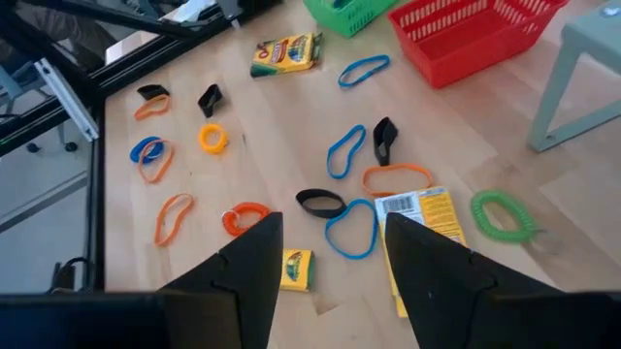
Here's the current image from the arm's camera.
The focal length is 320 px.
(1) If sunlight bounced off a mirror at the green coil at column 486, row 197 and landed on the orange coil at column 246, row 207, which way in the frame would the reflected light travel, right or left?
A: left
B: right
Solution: A
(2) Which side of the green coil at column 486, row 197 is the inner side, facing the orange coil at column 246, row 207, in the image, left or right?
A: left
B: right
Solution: A
